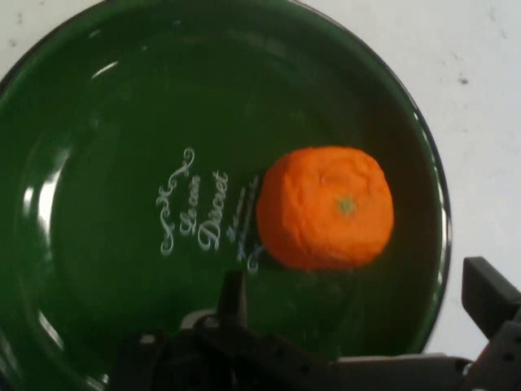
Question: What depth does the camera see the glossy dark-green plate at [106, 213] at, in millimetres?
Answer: About 242 mm.

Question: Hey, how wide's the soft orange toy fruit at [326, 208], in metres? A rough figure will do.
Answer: roughly 0.06 m

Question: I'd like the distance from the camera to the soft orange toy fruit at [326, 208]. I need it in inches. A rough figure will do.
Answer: 8 in, roughly.

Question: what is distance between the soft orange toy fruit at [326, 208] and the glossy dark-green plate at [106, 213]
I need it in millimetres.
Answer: It's about 108 mm.

